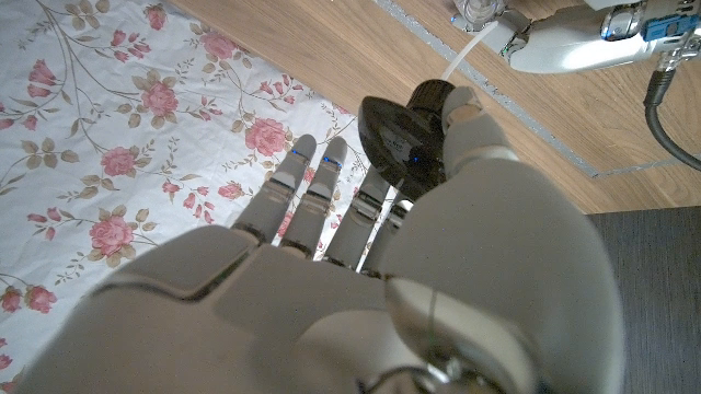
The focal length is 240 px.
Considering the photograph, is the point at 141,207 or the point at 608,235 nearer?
the point at 141,207

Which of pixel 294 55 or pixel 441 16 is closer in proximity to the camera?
pixel 441 16

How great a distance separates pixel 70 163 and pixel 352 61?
49.9cm

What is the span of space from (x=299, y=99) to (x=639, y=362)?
83.37 inches

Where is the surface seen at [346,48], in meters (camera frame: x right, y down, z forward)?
(-0.015, -0.262, 0.438)

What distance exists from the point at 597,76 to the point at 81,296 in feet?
2.799

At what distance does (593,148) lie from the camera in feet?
1.608

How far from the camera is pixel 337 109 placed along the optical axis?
605 mm

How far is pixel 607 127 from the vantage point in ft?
1.435

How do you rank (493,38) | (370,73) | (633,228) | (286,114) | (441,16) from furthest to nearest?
(633,228)
(286,114)
(370,73)
(441,16)
(493,38)

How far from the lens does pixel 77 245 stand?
388 mm

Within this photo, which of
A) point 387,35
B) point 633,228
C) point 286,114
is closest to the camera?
point 387,35

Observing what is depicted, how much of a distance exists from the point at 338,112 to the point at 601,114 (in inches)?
19.90

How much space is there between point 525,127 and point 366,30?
0.359m

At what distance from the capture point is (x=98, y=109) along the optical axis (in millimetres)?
416

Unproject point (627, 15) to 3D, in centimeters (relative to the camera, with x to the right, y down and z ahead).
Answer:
(22.5, -14.5, 20.1)

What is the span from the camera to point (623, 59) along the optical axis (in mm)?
221

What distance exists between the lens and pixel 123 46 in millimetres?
436

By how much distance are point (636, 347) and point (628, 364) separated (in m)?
0.103

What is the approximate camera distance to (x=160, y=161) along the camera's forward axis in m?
0.444

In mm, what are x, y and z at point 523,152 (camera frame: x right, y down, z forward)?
(388, -113, 561)

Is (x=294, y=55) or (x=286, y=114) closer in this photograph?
(x=294, y=55)

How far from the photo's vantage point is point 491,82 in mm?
420
